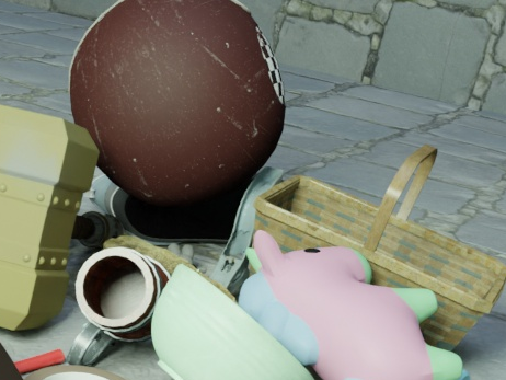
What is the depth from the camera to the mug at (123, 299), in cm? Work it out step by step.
Edges: (101, 249), (101, 359)
Real span across the view ≈ 9.7 cm
Span in pixels = 359 - 249 = 110 px
Focal length ≈ 1000 px
Depth = focal length × real span / span in pixels = 1000 × 9.7 / 110 = 88.2 cm
